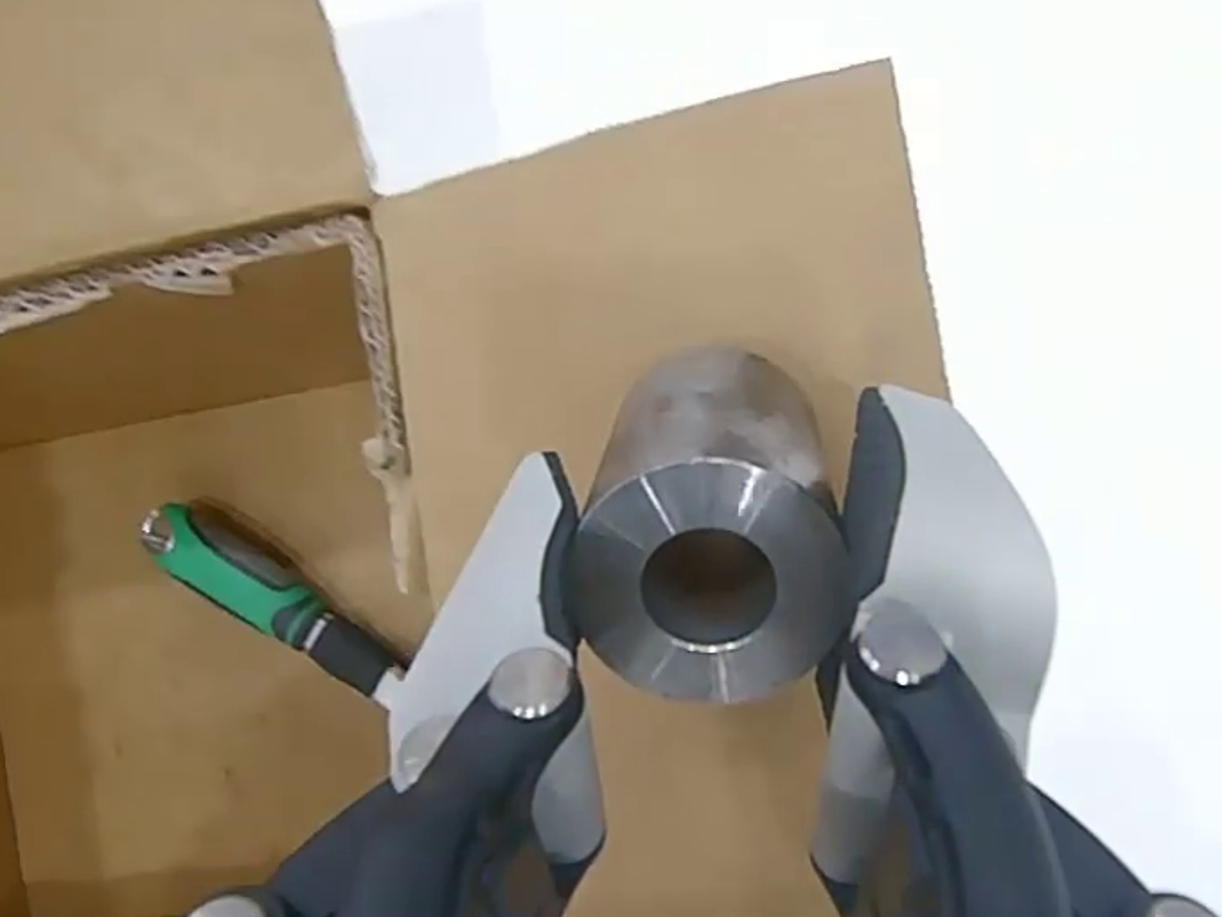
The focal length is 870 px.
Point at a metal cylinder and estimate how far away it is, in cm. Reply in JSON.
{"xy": [707, 578], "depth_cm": 11.6}
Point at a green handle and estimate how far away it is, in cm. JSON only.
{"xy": [187, 538], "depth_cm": 34.3}
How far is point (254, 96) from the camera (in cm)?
19.2
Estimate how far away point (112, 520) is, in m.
0.37
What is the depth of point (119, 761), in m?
0.37
